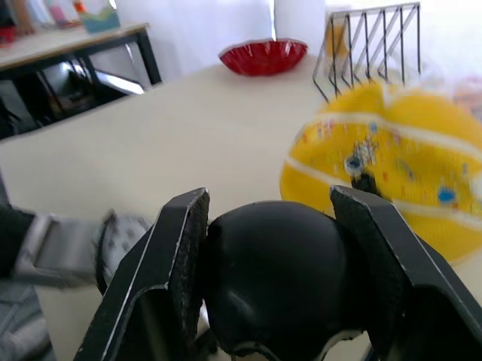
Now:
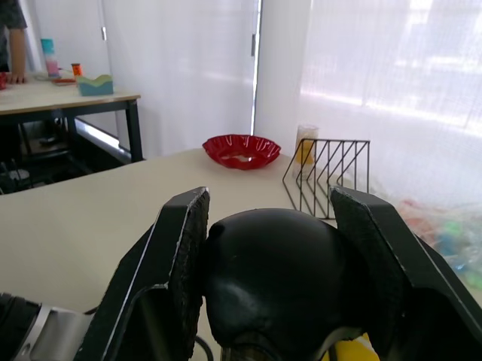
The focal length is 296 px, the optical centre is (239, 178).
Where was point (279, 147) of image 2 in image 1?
[305, 46]
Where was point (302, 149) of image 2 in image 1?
[332, 36]
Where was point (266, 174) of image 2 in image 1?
[294, 76]
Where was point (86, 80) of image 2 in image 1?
[90, 16]
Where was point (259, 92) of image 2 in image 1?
out of view
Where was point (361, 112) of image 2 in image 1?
out of view
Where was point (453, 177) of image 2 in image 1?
out of view
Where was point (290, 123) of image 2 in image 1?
[317, 15]
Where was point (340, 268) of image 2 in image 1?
on the gripper
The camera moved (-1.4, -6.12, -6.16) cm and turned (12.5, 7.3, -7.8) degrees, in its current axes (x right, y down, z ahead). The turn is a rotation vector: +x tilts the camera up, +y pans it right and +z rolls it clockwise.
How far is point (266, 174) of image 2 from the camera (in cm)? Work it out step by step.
In image 1: (294, 76)
Lens distortion: small
Without the rotation = (294, 76) rotated by (-12.5, -7.3, 7.8) degrees = (262, 150)
Shift in y = 150 − 174 = -24 px
Pixels from centre = 150 − 178 = -28 px
Depth = (focal length × move down − pixels from centre × move ahead) / shift = (296 × (-6.12) − (-28) × (-6.16)) / (-24) = (-1811.52 − 172.48) / (-24) = -1984 / (-24) = 82.7 cm
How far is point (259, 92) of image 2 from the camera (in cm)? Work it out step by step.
In image 1: out of view, so can't triangulate
Estimated depth ≈ 108.2 cm
